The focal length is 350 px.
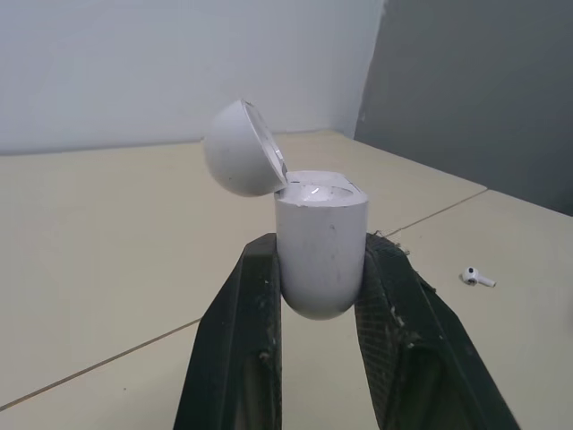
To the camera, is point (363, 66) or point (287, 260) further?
point (363, 66)

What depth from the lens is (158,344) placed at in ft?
0.730

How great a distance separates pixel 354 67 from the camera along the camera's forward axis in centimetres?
83.4

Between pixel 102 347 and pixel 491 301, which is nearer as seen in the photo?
pixel 102 347

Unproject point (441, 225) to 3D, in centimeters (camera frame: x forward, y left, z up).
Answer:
(44.4, -19.5, -1.2)

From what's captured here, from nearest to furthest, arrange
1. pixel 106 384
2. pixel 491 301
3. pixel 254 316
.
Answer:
pixel 254 316
pixel 106 384
pixel 491 301

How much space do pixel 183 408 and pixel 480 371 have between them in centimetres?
4.8

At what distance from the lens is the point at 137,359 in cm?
21.1

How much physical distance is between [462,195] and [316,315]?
578mm

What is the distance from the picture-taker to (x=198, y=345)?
2.43 inches

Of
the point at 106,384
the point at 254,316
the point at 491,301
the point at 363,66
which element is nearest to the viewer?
the point at 254,316

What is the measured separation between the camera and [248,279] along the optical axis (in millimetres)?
70

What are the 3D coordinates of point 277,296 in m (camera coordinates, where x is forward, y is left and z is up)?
(0.068, 0.002, -0.016)

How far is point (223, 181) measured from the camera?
80mm

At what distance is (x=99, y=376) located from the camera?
7.83 inches

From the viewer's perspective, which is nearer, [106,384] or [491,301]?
[106,384]

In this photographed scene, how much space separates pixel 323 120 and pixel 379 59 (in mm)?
201

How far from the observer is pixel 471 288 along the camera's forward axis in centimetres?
32.2

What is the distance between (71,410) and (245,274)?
17.6 centimetres

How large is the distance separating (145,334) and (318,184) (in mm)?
197

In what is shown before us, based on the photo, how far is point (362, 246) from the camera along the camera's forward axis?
0.253ft

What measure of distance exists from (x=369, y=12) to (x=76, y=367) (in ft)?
2.806

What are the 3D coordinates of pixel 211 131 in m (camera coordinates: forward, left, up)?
(0.076, 0.016, 0.018)
